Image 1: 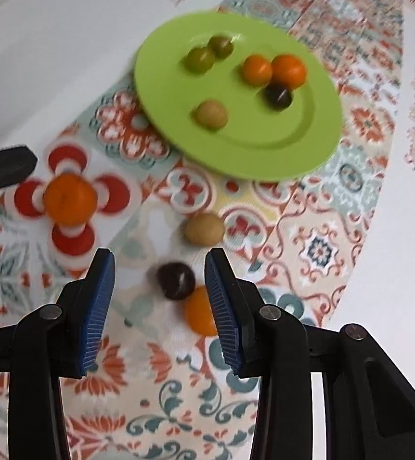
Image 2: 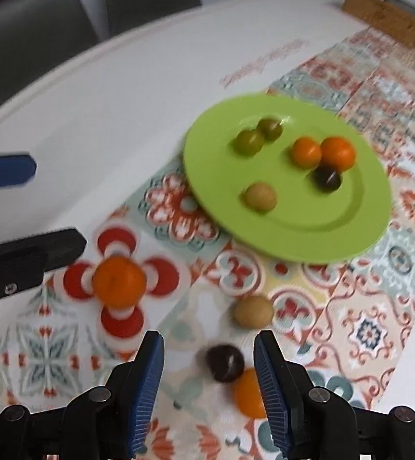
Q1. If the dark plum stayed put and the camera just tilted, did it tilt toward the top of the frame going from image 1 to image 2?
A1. yes

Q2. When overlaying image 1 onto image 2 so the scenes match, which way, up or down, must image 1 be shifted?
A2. down

